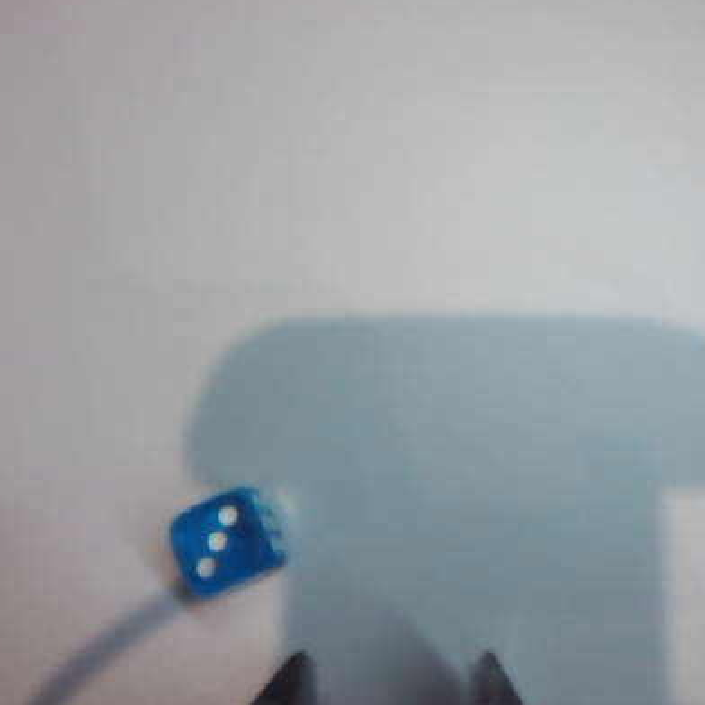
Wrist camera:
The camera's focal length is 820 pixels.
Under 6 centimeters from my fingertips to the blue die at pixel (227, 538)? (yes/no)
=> Yes.
